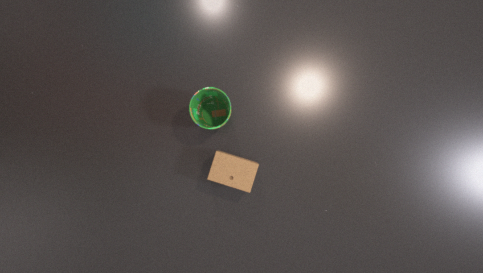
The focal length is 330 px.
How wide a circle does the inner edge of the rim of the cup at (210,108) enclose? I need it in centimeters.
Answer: 5.1 cm
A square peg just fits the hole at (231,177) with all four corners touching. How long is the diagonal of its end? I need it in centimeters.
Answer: 0.5 cm
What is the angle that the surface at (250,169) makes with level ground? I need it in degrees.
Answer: 0°
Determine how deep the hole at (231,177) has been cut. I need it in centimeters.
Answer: 0.3 cm
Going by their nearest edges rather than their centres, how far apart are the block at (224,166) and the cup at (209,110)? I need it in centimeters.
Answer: 2.9 cm
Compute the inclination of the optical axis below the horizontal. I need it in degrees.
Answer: 88°
